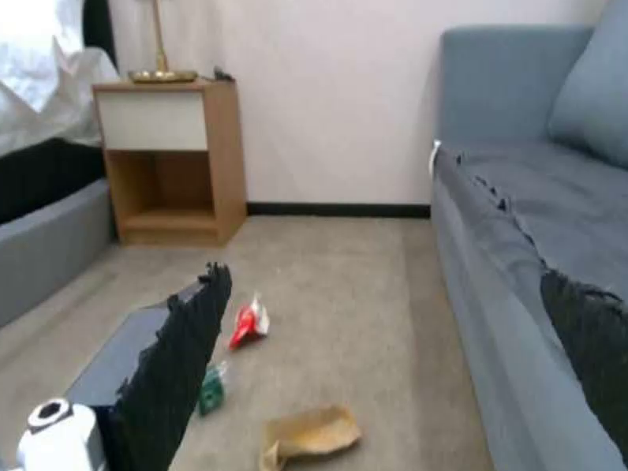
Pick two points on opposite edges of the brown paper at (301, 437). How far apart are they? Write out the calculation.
Actual span ≈ 17.2 cm
Endpoints: (260, 455), (352, 415)
Span in pixels = √((352 − 260)² + (455 − 415)²) = 100 px
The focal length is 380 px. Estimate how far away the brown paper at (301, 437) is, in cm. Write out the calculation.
Distance = focal length × actual span / span in pixels = 380 × 17.2 / 100 = 65.4 cm
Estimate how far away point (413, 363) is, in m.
0.92
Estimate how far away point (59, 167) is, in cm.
120.5
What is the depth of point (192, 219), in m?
1.48
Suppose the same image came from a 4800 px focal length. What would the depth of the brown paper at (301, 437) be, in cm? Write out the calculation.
Distance = focal length × actual span / span in pixels = 4800 × 17.2 / 100 = 825.6 cm
